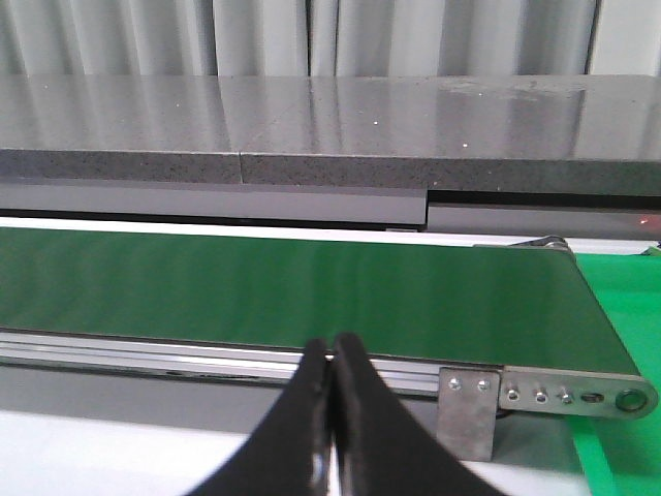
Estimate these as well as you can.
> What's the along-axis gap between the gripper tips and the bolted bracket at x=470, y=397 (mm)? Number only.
149
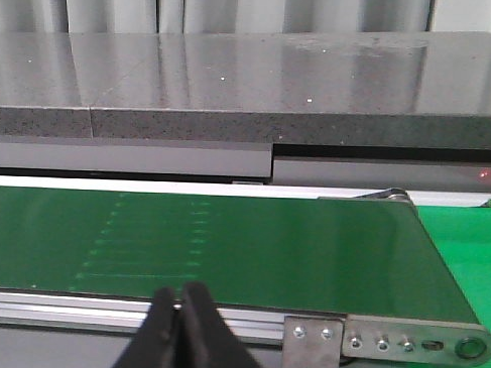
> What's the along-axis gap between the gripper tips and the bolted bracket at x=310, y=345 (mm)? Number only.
151
